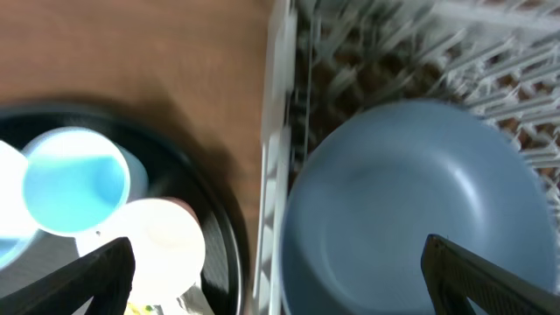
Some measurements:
Operator question: is the round black tray at pixel (30, 118) on the right of the gripper? No.
How far past the fingertips, in the pointing direction, is the light-blue cup at pixel (86, 176)? 162mm.
How far left or right should I steer the arm to line up with the light-blue cup at pixel (86, 176)? 183mm left.
how far do I still have to push forward to be even with the round black tray at pixel (30, 118) 189mm.
